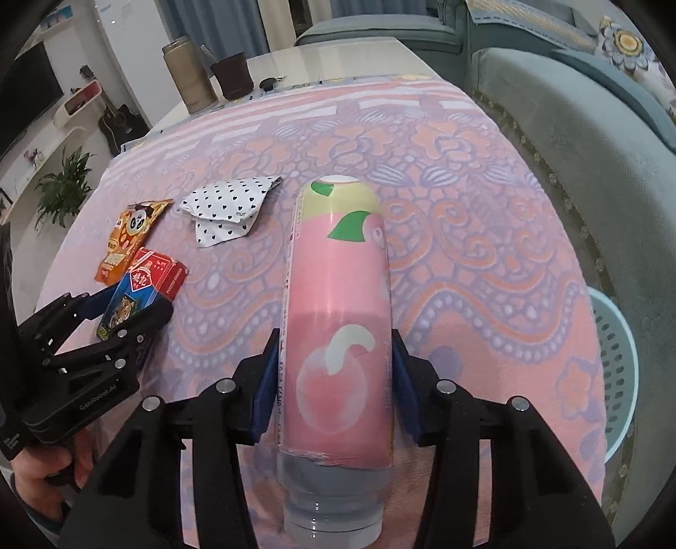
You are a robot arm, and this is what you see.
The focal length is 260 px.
<question>Locate the pink peach-drink bottle with one point. If it isn't there, say "n/a".</question>
<answer><339, 274></answer>
